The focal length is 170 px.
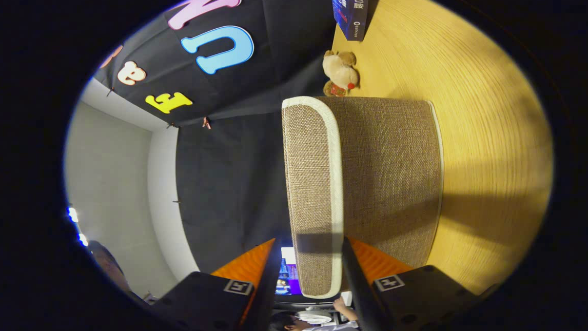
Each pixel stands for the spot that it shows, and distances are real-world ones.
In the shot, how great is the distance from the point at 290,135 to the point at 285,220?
1.041 metres

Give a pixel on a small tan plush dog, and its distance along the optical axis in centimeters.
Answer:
[340,73], 36.6 centimeters

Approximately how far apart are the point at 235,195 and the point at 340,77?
113.2 centimetres

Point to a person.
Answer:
(307, 325)

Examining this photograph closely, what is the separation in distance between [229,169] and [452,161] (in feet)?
4.251

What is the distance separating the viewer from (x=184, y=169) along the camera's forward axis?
140.8cm

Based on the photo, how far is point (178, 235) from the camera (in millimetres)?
1477

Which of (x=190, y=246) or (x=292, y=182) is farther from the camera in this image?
(x=190, y=246)

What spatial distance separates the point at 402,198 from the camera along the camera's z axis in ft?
0.447

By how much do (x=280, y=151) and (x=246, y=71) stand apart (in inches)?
24.40

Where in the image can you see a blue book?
(350, 6)

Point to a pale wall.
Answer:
(111, 185)

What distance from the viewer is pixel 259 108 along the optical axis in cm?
115.8

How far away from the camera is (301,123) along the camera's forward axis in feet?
0.430

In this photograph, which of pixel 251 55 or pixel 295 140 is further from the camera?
pixel 251 55

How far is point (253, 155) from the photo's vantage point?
117.0 centimetres

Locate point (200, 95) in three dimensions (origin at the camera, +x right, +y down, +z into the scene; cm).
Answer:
(-63.9, -53.8, 91.6)

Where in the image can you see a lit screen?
[288, 275]

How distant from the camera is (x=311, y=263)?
0.126 meters

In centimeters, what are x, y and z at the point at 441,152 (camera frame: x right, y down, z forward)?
(15.8, -1.9, 13.1)

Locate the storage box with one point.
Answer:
[389,176]

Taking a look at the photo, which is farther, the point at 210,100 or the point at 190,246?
the point at 190,246

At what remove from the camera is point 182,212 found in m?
1.385
